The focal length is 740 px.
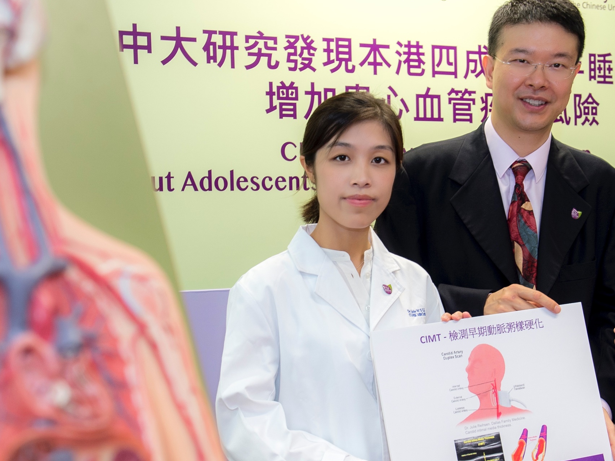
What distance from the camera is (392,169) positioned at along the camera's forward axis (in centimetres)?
159

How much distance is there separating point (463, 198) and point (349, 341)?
0.56m

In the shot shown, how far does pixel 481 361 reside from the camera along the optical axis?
5.06ft

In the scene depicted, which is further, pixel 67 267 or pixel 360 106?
pixel 360 106

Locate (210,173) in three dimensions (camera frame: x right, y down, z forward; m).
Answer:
(-0.31, -0.19, 2.47)

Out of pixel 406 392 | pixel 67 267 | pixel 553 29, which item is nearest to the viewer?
pixel 67 267

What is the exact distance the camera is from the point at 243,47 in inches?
98.3

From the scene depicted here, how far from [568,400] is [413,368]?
40 cm

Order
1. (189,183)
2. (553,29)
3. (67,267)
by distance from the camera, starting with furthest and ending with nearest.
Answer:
(189,183), (553,29), (67,267)

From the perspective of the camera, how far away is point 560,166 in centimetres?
191

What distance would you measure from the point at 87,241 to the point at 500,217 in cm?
122

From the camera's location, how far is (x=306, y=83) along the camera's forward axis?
257cm

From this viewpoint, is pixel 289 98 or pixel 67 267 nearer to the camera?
pixel 67 267

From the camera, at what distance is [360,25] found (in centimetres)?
262

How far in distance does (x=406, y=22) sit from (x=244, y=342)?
161 cm

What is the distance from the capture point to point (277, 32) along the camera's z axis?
2.53m

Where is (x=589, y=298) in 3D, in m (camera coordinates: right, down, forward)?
(0.73, 0.18, 1.87)

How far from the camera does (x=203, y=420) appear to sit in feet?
3.09

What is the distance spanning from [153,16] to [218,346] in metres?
1.06

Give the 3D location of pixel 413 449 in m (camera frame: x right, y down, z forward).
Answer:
(0.21, 0.44, 1.47)

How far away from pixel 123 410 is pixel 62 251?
19cm

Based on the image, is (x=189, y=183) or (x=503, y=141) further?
(x=189, y=183)

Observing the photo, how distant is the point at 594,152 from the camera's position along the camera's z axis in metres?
2.88
